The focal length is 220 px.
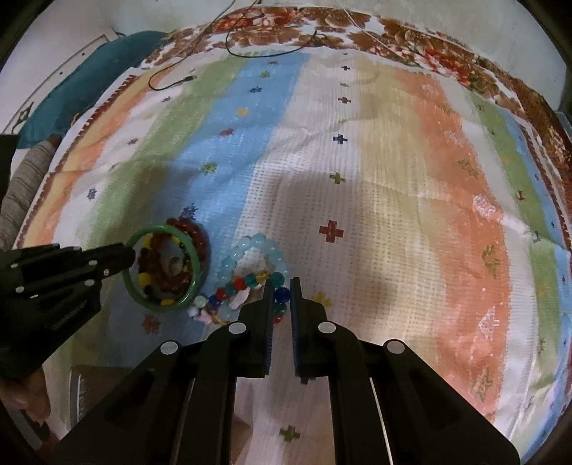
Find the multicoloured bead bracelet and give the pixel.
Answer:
(239,284)

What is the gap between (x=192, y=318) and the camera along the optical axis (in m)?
0.163

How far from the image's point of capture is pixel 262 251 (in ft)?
0.598

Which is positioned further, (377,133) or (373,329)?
(377,133)

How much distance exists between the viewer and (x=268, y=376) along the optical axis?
0.140 m

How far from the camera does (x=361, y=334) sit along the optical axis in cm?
14.7

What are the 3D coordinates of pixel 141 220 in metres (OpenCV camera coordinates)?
(-0.161, -0.015, 0.208)

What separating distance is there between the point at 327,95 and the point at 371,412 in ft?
1.166

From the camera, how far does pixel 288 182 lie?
20.8 cm

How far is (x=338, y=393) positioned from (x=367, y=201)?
0.175 metres

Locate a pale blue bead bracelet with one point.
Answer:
[258, 240]

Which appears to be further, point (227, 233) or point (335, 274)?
point (227, 233)

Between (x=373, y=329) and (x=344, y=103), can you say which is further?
(x=344, y=103)

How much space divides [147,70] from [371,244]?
2.622 ft

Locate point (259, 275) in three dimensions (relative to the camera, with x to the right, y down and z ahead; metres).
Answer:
(-0.020, 0.033, 0.170)

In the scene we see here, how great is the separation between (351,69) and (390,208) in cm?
31.8

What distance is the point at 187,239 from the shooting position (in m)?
0.180

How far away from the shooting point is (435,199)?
0.625 ft

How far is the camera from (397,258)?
0.169 meters
